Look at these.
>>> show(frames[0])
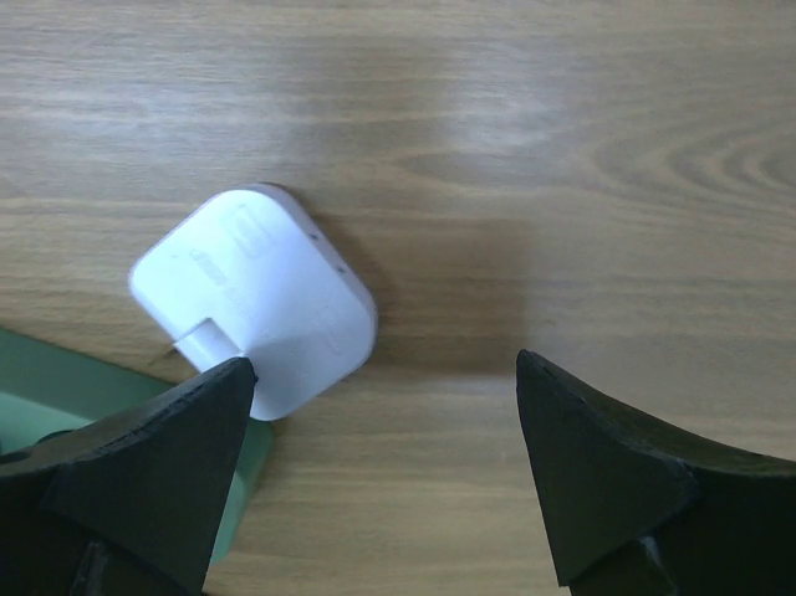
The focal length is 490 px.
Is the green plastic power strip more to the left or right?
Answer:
left
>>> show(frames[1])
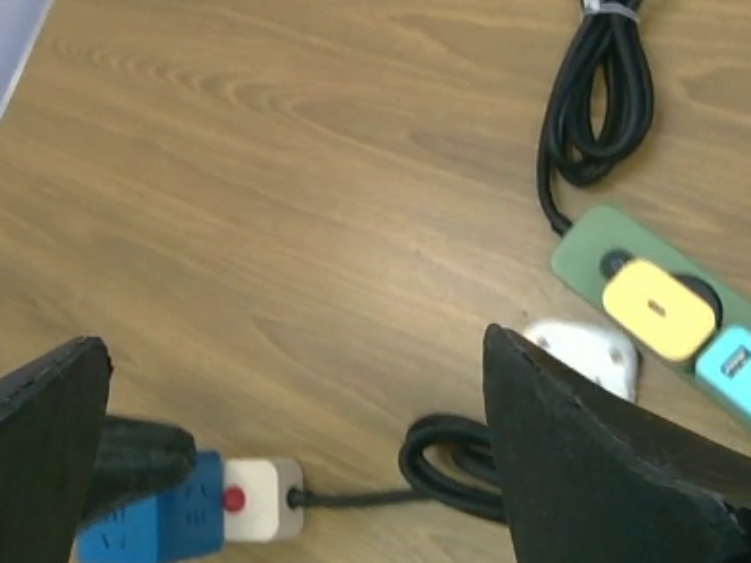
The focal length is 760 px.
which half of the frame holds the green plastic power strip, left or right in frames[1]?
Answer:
right
